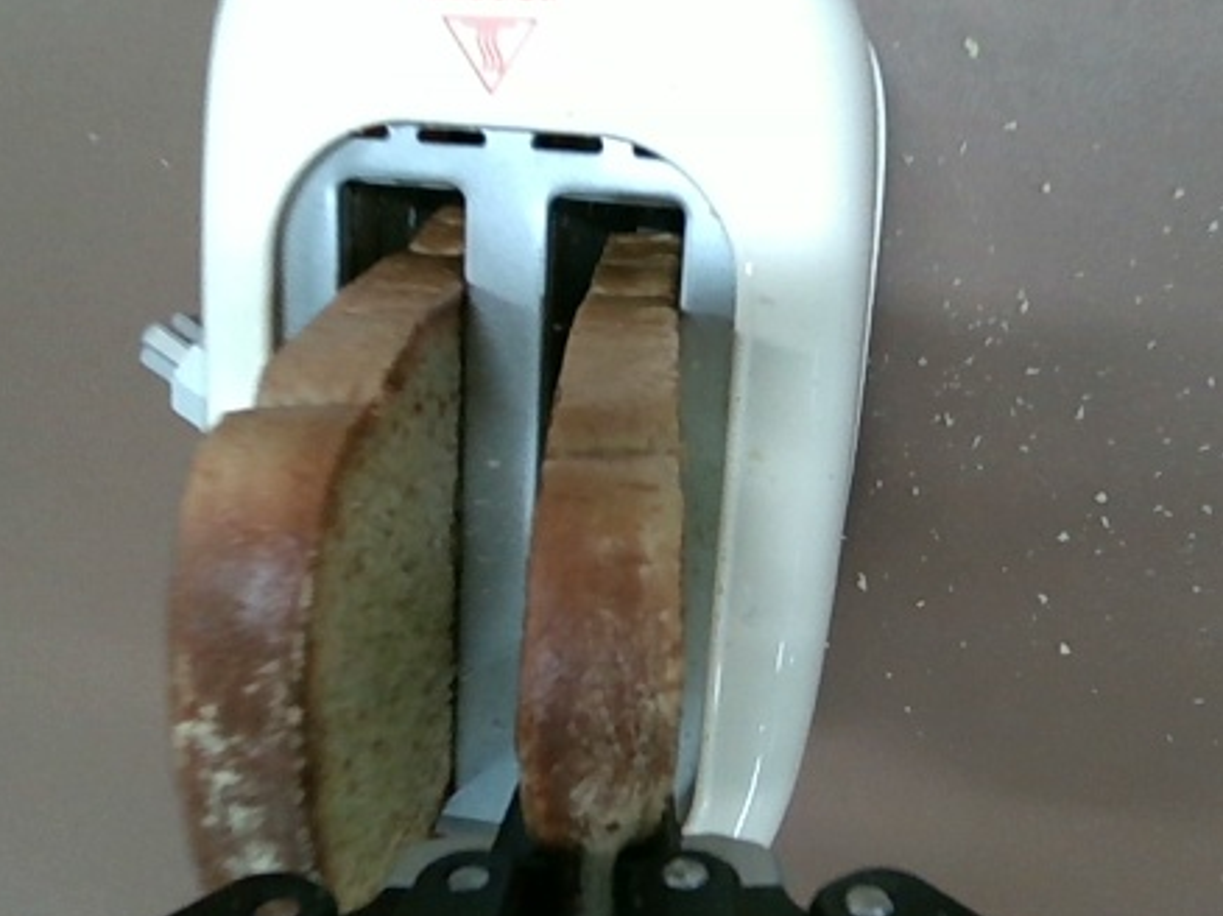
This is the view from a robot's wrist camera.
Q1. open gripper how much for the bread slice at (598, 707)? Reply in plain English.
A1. About 0.017 metres across.

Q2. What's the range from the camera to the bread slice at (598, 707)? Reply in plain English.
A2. 0.120 metres from the camera.

